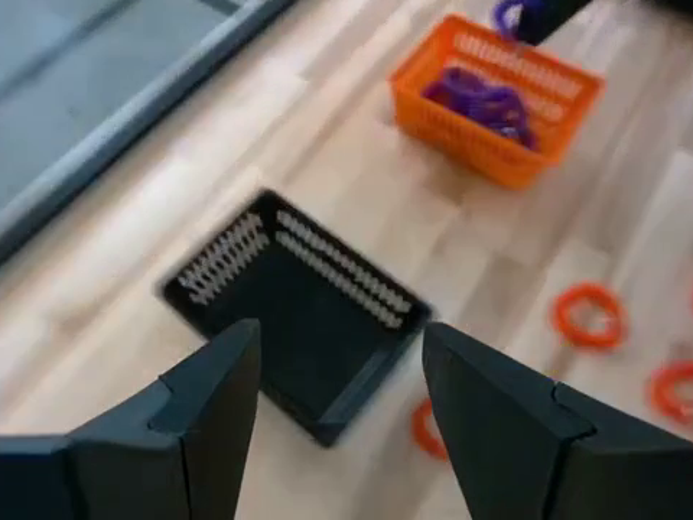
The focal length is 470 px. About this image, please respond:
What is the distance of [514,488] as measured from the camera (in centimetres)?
7.3

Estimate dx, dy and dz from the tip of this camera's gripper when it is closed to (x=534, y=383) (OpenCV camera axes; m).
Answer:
(0.029, 0.000, -0.032)

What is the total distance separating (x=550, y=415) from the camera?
67 millimetres

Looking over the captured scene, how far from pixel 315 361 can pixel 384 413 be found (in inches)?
2.39

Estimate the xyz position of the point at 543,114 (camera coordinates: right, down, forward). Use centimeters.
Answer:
(18.4, -13.7, 45.6)

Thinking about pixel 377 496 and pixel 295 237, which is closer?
pixel 377 496

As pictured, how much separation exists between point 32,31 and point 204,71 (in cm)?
182.9

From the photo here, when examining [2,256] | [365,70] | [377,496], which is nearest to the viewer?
[377,496]

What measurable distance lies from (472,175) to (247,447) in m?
0.382

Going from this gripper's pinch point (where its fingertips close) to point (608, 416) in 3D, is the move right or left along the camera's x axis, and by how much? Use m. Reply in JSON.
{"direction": "right", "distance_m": 0.036}

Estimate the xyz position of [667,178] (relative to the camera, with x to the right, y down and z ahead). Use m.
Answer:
(0.288, -0.073, 0.443)

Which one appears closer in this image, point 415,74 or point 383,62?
point 415,74

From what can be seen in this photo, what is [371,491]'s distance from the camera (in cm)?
30.7

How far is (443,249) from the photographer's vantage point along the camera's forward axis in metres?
0.394

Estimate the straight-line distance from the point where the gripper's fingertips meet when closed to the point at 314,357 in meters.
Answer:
0.240

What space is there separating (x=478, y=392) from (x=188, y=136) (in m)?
0.414

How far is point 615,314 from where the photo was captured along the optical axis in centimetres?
37.1

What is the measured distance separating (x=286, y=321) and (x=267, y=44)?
1.030ft

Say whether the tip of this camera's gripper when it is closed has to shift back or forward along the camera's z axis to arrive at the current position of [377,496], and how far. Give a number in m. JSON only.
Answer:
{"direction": "forward", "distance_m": 0.196}

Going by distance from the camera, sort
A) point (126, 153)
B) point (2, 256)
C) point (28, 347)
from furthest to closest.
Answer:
point (126, 153) → point (2, 256) → point (28, 347)

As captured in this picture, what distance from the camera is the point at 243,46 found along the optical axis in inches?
19.21

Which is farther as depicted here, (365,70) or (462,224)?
(365,70)

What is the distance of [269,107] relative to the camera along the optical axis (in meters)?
0.454

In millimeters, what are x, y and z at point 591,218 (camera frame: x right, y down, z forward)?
(208, -35, 417)

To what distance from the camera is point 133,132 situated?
0.420 metres

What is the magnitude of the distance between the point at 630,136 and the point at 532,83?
0.110 m

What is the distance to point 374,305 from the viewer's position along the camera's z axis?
348 mm
